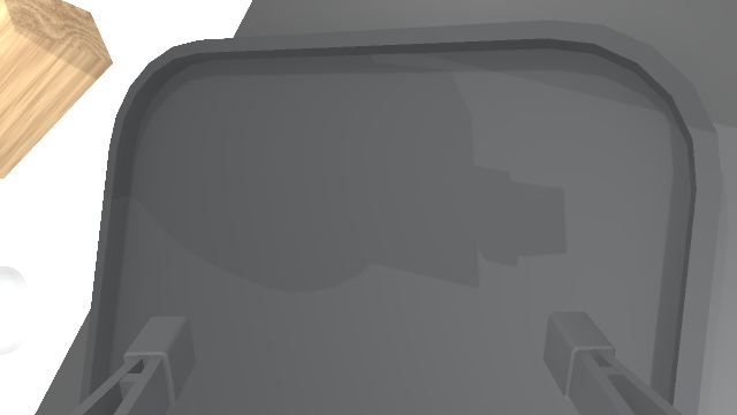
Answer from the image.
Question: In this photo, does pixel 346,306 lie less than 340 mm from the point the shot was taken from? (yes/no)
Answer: yes

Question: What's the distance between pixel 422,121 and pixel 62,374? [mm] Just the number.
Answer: 238

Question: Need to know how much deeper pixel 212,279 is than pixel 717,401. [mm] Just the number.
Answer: 79

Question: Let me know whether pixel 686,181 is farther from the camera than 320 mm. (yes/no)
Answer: no

